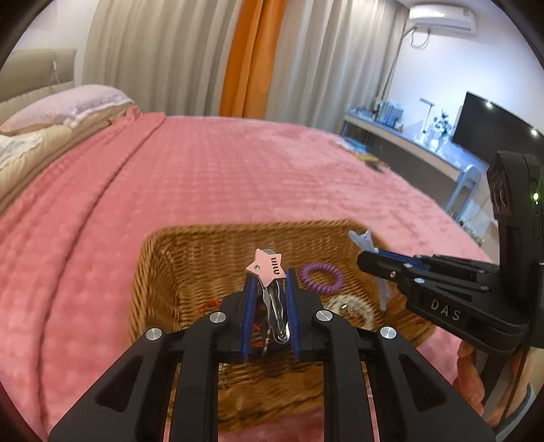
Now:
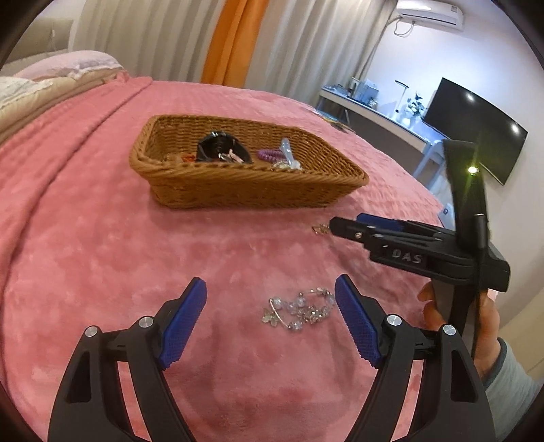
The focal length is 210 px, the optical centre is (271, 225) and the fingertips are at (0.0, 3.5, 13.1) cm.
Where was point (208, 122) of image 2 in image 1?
[230, 236]
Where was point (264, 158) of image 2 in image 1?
[311, 289]
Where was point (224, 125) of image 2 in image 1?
[253, 238]
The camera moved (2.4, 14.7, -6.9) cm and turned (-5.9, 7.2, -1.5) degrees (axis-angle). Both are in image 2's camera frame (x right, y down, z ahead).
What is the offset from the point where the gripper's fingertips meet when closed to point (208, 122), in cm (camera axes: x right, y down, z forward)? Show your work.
In image 1: (230, 236)
Lens distortion: too large to triangulate
Estimated depth: about 28.7 cm
Right of the camera: about -9.7 cm
Down from the camera: about -16.0 cm
From the fingertips = (right, down, depth) - fingertips = (-9.7, -16.0, 28.7) - (0.0, 3.5, 13.1) = (-9.7, -19.5, 15.6) cm
Between the fingers? no
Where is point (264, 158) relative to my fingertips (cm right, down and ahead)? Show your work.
In image 1: (311, 289)
Lens distortion: small
Corrected for the turn = (311, 289) rotated by (5.9, -7.2, 1.5) degrees = (282, 266)
Parallax in y = 266 - 158 = 108 px
Pixels from centre = 266 - 225 = 41 px
Depth = (focal length * move down - pixels from centre * move ahead) / parallax = (210 * 14.7 - 41 * (-6.9)) / 108 = (3087 - (-282.9)) / 108 = 3369.9 / 108 = 31.2 cm
Right of the camera: about -1.1 cm
Down from the camera: about -10.2 cm
From the fingertips = (right, down, depth) - fingertips = (-1.1, -10.2, 31.2) - (0.0, 3.5, 13.1) = (-1.1, -13.7, 18.1) cm
Between the fingers? no
